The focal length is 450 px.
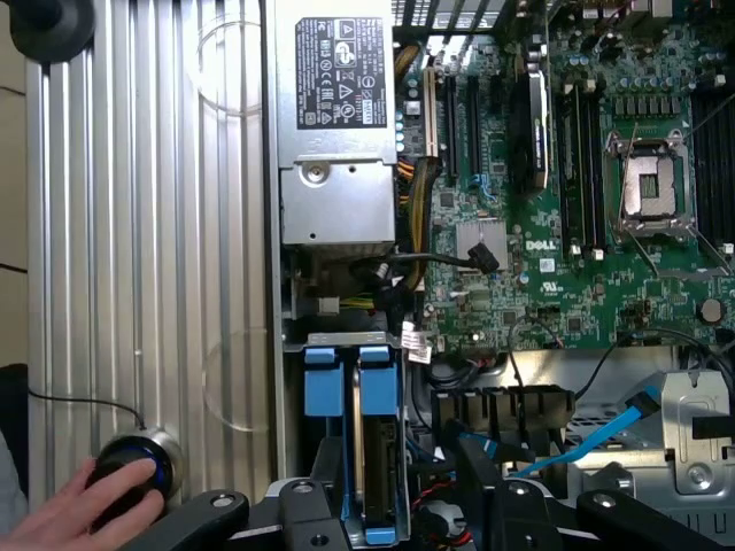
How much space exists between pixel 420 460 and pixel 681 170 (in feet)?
1.149

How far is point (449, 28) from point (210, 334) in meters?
0.356

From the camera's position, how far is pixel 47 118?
425 millimetres

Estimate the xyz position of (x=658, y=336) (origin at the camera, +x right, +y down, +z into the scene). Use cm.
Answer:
(26.2, 5.0, 40.1)

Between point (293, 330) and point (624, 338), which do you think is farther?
point (624, 338)

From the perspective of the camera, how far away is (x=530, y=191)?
348mm

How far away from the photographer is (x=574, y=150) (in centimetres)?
39.4

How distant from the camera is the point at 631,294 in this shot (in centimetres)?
40.5

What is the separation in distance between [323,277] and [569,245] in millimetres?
219

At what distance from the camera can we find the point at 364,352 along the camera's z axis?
256 millimetres

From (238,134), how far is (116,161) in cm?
11.9

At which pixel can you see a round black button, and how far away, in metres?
(146, 449), 0.387 metres

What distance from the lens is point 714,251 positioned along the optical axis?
37.4cm

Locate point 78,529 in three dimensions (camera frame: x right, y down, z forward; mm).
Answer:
(-210, 181, 325)

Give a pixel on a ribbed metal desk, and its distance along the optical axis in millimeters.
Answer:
[149, 230], 423 millimeters

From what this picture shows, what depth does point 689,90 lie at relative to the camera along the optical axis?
0.407 m

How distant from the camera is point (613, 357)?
41.7 centimetres

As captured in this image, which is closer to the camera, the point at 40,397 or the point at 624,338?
the point at 624,338

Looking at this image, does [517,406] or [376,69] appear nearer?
[376,69]
